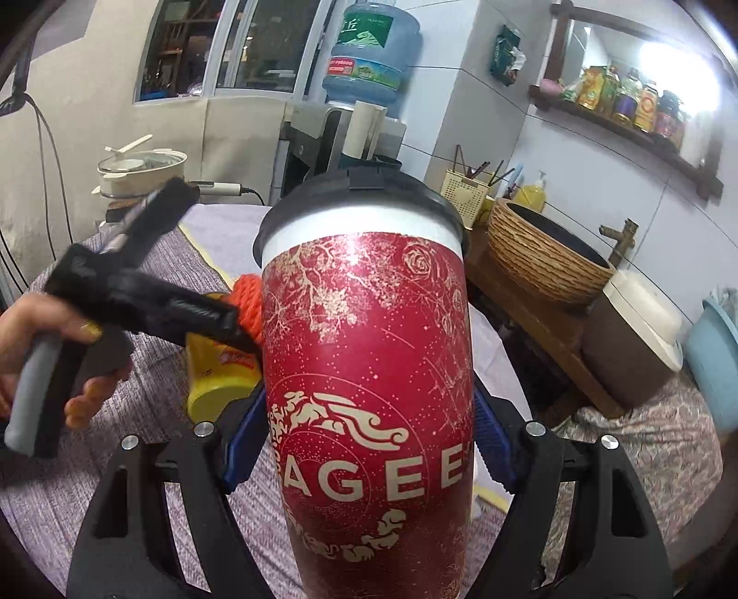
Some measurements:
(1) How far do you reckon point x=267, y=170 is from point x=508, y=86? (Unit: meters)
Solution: 0.956 meters.
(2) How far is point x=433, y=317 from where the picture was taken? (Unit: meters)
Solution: 0.073 meters.
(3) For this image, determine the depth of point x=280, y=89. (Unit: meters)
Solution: 0.841 meters.
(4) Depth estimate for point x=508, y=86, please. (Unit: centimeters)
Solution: 67.1 centimeters.
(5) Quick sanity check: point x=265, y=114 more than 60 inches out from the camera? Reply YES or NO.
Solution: NO.
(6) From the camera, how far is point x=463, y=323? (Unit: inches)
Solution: 3.2 inches.
